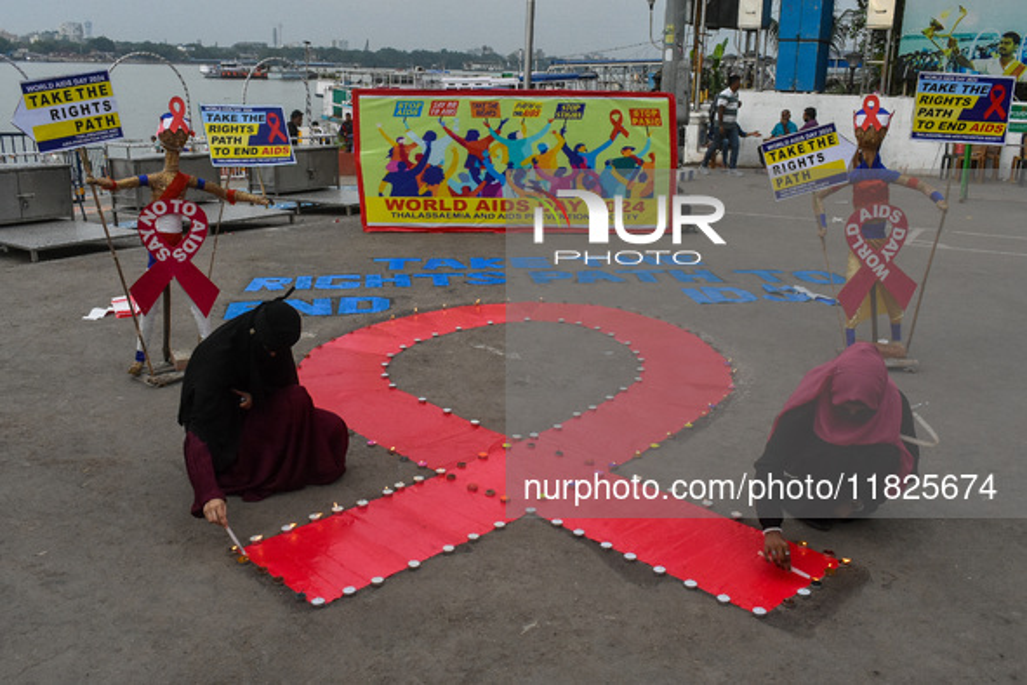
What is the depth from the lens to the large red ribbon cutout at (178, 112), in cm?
771.9
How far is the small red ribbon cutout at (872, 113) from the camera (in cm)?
775.4
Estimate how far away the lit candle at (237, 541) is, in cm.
471.5
